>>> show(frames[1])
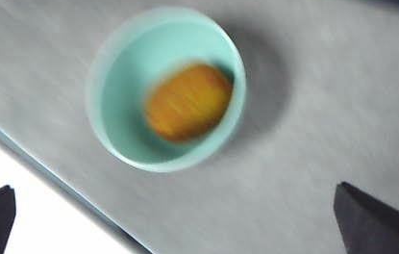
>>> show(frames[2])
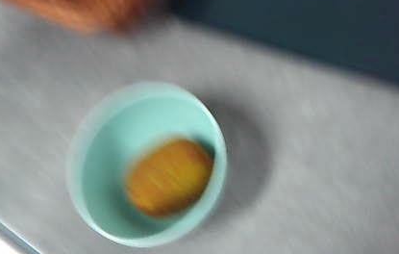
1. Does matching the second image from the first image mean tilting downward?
No.
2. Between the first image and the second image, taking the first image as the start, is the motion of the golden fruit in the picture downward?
Yes.
